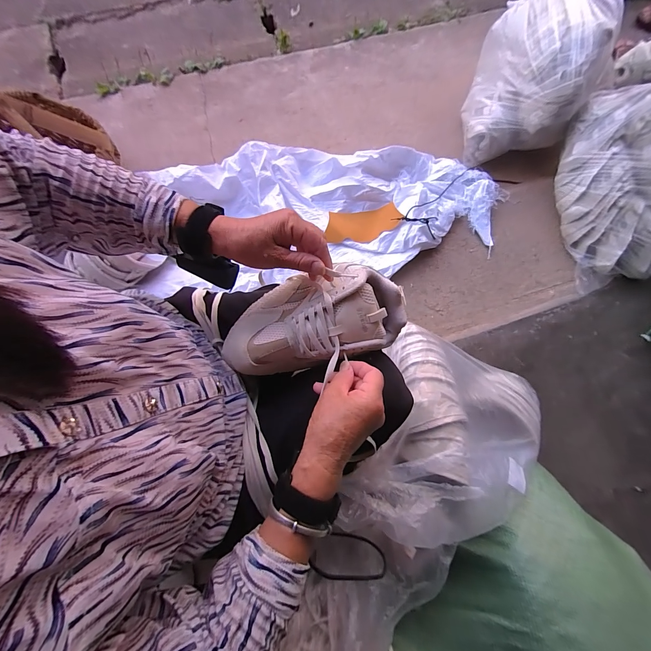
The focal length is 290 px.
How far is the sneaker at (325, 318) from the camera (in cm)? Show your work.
Opposite edges: (222, 346), (404, 296)
Real span parallel to the image plane ≈ 24.3 cm
Span in the image = √((404 - 222)² + (346 - 296)²) = 189 px
Distance = focal length × real span / span in the image = 290 × 24.3 / 189 = 37.3 cm
